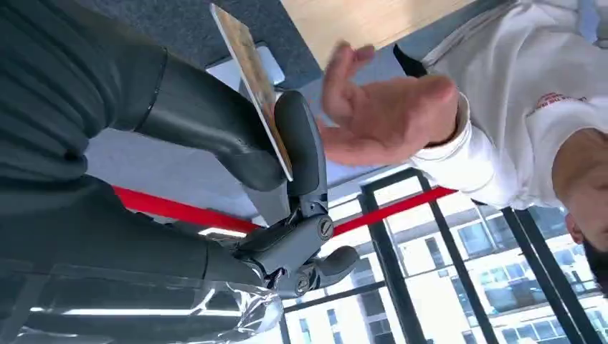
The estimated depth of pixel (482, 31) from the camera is 0.74 m.
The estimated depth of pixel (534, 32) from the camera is 0.69 m.
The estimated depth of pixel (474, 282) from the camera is 2.82 m.
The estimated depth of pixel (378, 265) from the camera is 3.22 m.
